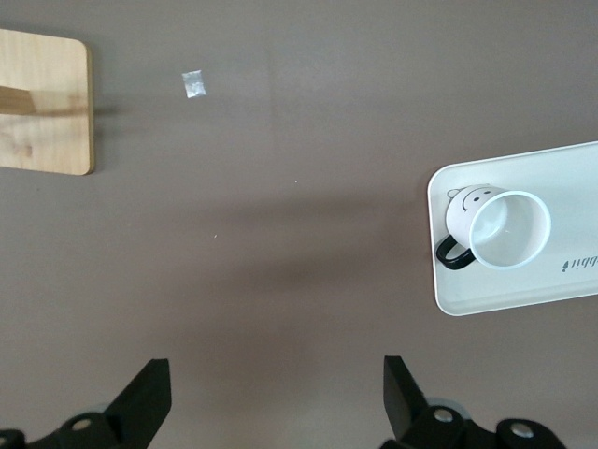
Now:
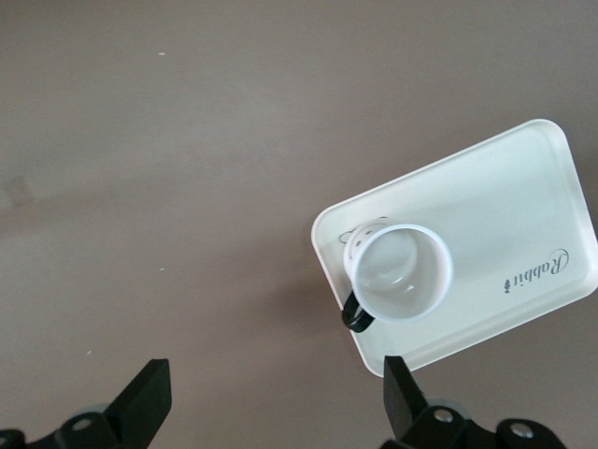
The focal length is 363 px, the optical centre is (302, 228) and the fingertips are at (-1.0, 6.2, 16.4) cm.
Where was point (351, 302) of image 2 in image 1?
[446, 245]
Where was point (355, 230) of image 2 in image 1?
[464, 189]
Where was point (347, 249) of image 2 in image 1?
[456, 202]
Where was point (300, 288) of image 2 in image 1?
[403, 225]
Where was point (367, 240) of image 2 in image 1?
[490, 198]
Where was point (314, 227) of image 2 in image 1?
[432, 178]
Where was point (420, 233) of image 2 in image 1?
[533, 202]
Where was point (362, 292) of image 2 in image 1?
[471, 237]
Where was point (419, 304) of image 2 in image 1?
[509, 258]
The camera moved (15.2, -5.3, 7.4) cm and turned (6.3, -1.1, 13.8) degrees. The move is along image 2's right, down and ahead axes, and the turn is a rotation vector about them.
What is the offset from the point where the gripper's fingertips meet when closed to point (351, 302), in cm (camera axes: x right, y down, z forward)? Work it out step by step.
In image 1: (446, 245)
Lens distortion: small
With the camera's turn undone = (446, 245) rotated by (-6.3, 1.1, -13.8) degrees = (460, 249)
Shift in x = 460 - 351 = 109 px
Pixels from centre = 460 - 302 = 158 px
Depth = (focal length * move right - pixels from centre * move ahead) / shift = (363 * 15.2 - 158 * 7.4) / 109 = (5517.6 - 1169.2) / 109 = 4348.4 / 109 = 39.9 cm
Right of the camera = (x - centre x) * depth / focal length = (351 - 302) * 39.9 / 363 = 5.4 cm
Down from the camera = (y - centre y) * depth / focal length = (302 - 228) * 39.9 / 363 = 8.1 cm
Offset = (right, down, depth) - fingertips = (5.4, 8.1, 39.9) - (-1.0, 6.2, 16.4) = (6.4, 1.9, 23.5) cm
Between the fingers? no
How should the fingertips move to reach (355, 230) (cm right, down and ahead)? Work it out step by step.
In image 1: (464, 189)
Lens distortion: small
With the camera's turn undone = (464, 189) rotated by (-6.3, 1.1, -13.8) degrees = (461, 190)
Shift in x = 461 - 355 = 106 px
Pixels from centre = 461 - 302 = 159 px
Depth = (focal length * move right - pixels from centre * move ahead) / shift = (363 * 15.2 - 159 * 7.4) / 106 = (5517.6 - 1176.6) / 106 = 4341 / 106 = 41.0 cm
Right of the camera = (x - centre x) * depth / focal length = (355 - 302) * 41.0 / 363 = 6.0 cm
Down from the camera = (y - centre y) * depth / focal length = (230 - 228) * 41.0 / 363 = 0.2 cm
Offset = (right, down, depth) - fingertips = (6.0, 0.2, 41.0) - (-1.0, 6.2, 16.4) = (7.0, -6.0, 24.6) cm
Between the fingers? no
